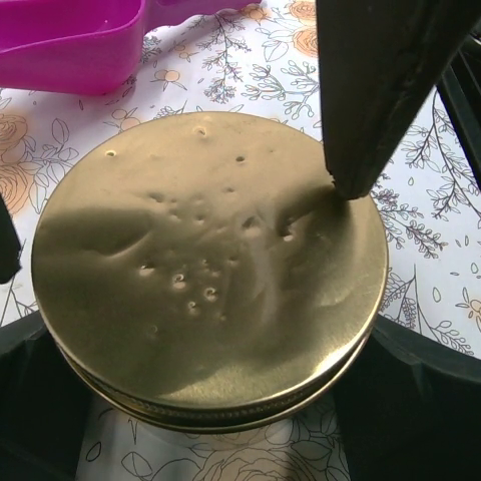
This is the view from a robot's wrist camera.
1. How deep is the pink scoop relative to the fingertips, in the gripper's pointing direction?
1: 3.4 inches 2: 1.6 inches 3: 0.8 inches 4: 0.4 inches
1
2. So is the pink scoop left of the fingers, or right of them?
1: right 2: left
2
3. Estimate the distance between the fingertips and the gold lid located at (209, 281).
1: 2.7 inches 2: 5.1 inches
1
